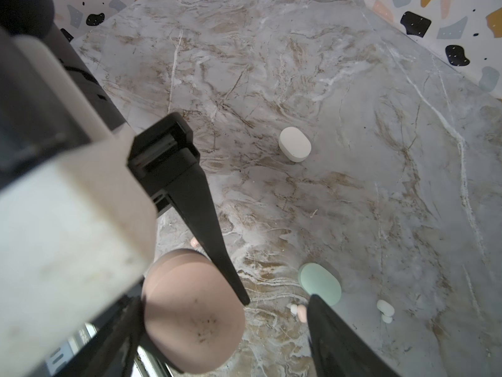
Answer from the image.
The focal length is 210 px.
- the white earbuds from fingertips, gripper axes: right 22.8 centimetres; down 19.0 centimetres; forward 12.7 centimetres
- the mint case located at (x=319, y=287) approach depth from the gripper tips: 14.2 centimetres
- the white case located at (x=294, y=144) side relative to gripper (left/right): right
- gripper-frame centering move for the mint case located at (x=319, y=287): right 13.5 centimetres; down 16.4 centimetres
